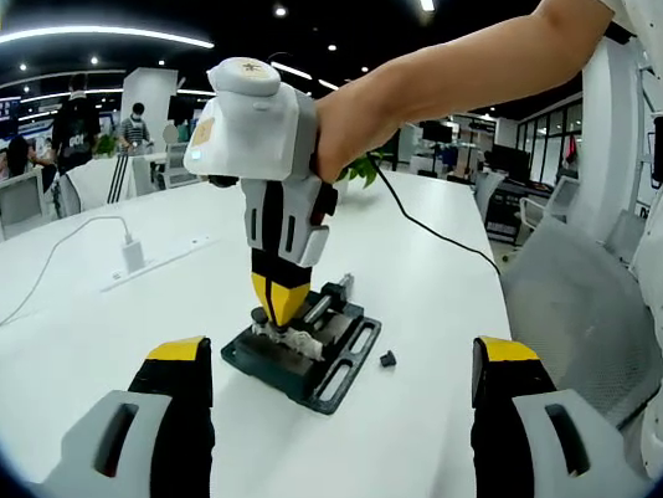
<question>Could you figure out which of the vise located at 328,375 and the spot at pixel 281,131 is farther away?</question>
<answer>the vise located at 328,375</answer>
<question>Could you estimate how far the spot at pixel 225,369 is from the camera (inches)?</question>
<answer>9.5 inches</answer>
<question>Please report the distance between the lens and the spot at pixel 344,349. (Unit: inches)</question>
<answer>11.0 inches</answer>
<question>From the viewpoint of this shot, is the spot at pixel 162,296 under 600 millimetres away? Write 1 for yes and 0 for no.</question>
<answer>1</answer>
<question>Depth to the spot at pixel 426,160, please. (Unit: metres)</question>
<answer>4.451 metres</answer>
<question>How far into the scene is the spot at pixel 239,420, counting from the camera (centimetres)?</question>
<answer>18.8 centimetres</answer>
